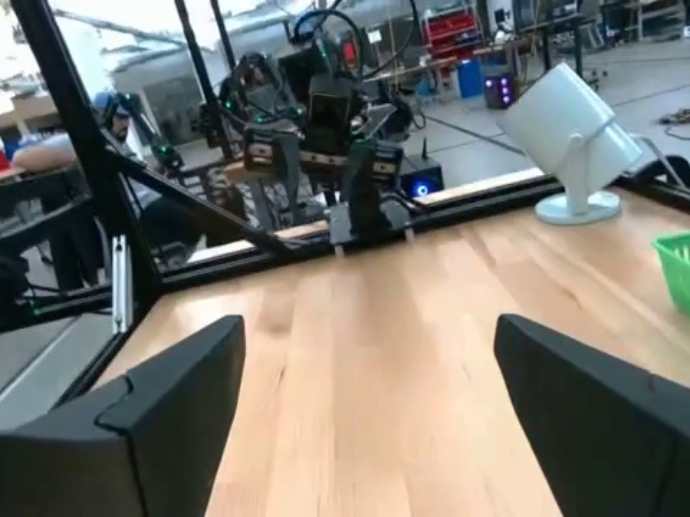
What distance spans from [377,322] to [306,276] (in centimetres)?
18.8

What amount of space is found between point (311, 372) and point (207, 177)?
67.86 inches

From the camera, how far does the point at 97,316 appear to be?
2.303ft

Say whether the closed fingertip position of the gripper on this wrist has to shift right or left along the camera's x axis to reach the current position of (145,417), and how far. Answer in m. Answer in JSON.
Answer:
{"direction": "left", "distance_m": 0.034}

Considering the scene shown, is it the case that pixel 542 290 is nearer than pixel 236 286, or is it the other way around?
pixel 542 290

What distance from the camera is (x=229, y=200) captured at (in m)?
2.037

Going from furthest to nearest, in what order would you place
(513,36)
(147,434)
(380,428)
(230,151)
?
(513,36), (230,151), (380,428), (147,434)

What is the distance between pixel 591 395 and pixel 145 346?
1.920 feet

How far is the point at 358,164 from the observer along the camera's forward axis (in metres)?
0.534

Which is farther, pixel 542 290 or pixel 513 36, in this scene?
pixel 513 36

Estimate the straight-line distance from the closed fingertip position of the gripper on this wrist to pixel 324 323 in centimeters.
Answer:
41.5

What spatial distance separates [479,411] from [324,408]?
0.123 metres

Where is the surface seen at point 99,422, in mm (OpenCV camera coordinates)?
(-31, 21, 59)

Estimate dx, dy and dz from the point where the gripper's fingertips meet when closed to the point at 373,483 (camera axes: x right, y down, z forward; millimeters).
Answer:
(10, 129, 195)

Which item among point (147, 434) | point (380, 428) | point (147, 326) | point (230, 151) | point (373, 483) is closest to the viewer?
point (147, 434)

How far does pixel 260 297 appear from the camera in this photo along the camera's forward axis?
626 millimetres

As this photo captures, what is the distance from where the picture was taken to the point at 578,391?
0.077m

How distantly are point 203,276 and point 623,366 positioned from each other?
70.1 centimetres

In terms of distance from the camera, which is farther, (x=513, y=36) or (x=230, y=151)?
(x=513, y=36)

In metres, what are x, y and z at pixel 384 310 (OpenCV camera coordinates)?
(0.043, 0.057, 0.513)

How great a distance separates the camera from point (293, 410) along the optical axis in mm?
394

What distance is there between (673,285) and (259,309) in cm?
43.4

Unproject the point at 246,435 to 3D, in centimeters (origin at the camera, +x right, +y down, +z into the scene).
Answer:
(-8.0, 14.4, 37.7)

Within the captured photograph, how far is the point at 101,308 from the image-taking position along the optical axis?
732mm

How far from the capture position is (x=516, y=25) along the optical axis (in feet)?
15.754

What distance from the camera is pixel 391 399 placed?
0.376 metres

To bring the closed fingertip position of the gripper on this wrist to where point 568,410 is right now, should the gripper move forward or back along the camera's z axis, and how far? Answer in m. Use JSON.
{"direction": "back", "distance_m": 0.029}
